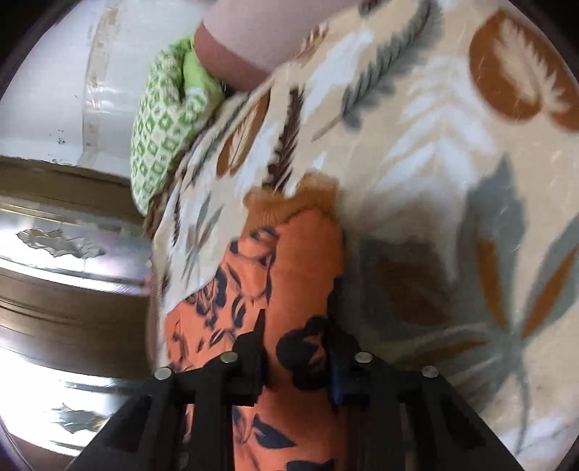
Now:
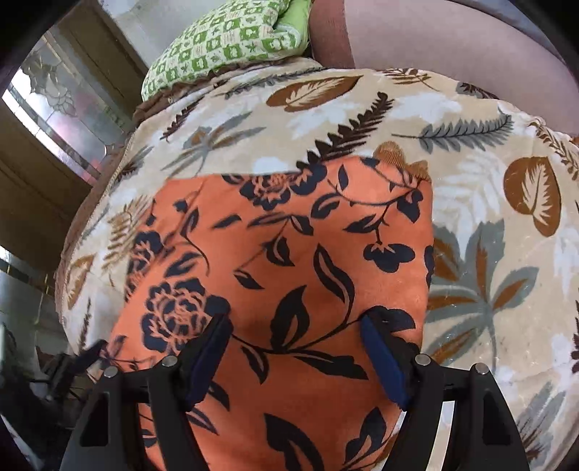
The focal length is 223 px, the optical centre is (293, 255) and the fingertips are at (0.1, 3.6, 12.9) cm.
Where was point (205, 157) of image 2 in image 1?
[198, 259]
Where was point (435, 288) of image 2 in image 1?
[418, 343]
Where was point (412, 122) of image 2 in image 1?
[328, 101]
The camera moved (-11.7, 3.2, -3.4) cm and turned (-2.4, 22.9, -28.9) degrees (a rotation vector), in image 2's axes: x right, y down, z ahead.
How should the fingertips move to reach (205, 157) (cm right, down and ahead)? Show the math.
Same point in image 1: (198, 259)
Lens distortion: noticeable, but triangulation still works here
Without the rotation = (198, 259) rotated by (2.4, -22.9, 28.9) degrees = (84, 162)
Shift in x = 84 - 205 = -121 px
Pixels from centre = 84 - 293 = -209 px
Depth = (focal length × move right - pixels from centre × move ahead) / shift = (223 × (-11.7) - (-209) × (-3.4)) / (-121) = (-2609.1 - 710.6) / (-121) = -3319.7 / (-121) = 27.4 cm
Right of the camera ≈ -12.3 cm
Down from the camera ≈ -13.8 cm
Offset = (right, down, depth) - fingertips = (-12.3, -13.8, 27.4) - (0.1, 3.6, 12.9) = (-12.4, -17.4, 14.5) cm
Between the fingers? no
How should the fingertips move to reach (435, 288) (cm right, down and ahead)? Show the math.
Same point in image 1: (418, 343)
Lens distortion: too large to triangulate
Estimated depth ≈ 14.7 cm
Right of the camera ≈ 11.1 cm
Down from the camera ≈ 2.6 cm
Offset = (right, down, depth) - fingertips = (11.1, 2.6, 14.7) - (0.1, 3.6, 12.9) = (11.0, -1.0, 1.8) cm
Between the fingers? no
